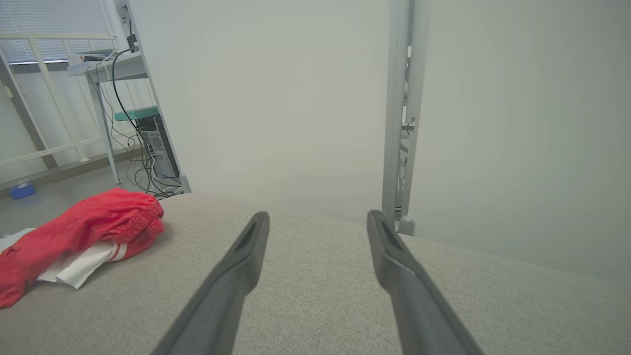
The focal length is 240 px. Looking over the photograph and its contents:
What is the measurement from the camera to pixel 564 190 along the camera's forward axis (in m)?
0.460

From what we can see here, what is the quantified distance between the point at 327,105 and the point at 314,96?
4.5 centimetres

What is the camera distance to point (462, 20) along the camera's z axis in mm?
433

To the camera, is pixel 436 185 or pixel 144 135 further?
pixel 144 135

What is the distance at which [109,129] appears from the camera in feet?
7.679

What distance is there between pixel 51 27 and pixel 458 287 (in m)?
3.212

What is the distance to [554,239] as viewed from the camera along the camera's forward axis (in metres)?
0.503

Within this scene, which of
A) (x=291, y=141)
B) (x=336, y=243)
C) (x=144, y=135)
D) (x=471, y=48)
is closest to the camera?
(x=336, y=243)

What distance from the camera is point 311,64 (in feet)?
1.988

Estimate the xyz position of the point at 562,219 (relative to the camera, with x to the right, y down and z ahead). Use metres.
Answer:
(0.505, 0.043, 0.480)

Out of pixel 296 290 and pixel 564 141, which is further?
pixel 564 141

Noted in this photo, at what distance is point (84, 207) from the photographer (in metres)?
0.370

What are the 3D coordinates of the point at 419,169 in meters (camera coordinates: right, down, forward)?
(0.253, -0.071, 0.591)

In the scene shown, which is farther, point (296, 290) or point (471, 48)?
point (471, 48)

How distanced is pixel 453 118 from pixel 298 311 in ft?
1.611

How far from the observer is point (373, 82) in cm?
55.3

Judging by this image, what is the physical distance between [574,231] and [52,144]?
3.318 meters

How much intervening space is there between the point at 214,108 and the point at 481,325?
35.98 inches

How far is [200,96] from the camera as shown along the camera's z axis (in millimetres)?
860

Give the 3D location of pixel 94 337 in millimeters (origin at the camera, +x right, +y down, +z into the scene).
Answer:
(-237, 149, 252)

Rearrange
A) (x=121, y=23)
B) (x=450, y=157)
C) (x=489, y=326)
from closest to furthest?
(x=489, y=326) < (x=450, y=157) < (x=121, y=23)

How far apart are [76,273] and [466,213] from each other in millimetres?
732

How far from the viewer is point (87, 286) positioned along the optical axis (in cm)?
32.2
